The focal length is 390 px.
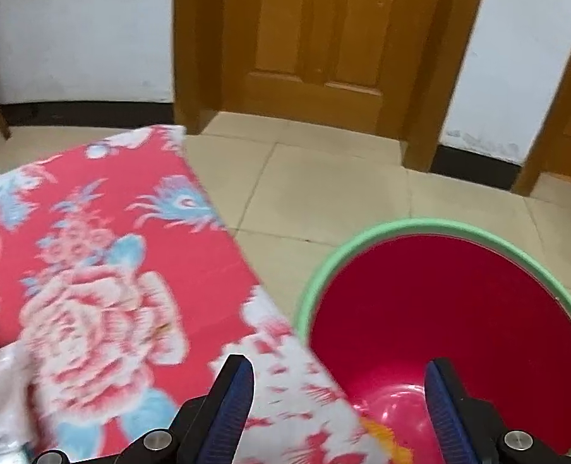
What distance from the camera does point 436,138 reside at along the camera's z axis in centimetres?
128.0

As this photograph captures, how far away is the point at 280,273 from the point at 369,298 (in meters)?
0.65

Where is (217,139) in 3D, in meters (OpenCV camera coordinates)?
(-0.266, -0.357, 1.463)

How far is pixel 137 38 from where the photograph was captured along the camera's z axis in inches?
49.48

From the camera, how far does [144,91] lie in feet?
4.62

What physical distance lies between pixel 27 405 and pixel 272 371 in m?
0.15

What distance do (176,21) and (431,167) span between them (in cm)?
106.3

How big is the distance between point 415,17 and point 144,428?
1460 millimetres

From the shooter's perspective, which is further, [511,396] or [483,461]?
[511,396]

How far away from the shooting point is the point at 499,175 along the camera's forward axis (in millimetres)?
1317

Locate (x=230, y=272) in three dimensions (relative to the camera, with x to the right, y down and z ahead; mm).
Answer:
(-36, 26, 254)

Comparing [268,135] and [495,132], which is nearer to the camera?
[495,132]

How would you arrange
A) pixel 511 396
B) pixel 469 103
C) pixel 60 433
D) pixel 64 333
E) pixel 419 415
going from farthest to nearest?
1. pixel 469 103
2. pixel 419 415
3. pixel 511 396
4. pixel 64 333
5. pixel 60 433

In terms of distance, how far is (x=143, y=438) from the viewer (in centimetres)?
7.4

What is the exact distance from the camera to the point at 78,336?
209mm

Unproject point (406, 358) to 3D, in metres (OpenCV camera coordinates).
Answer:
(0.142, 0.151, 0.431)

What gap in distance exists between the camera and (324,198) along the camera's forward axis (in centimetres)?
122.8

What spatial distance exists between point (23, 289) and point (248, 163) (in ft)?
3.78

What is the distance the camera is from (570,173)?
59.19 inches

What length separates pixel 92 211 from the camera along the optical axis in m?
0.29

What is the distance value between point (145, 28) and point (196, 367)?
4.582ft

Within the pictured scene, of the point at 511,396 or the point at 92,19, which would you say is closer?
the point at 511,396

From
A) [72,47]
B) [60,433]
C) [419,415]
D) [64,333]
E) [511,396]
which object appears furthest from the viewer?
[72,47]
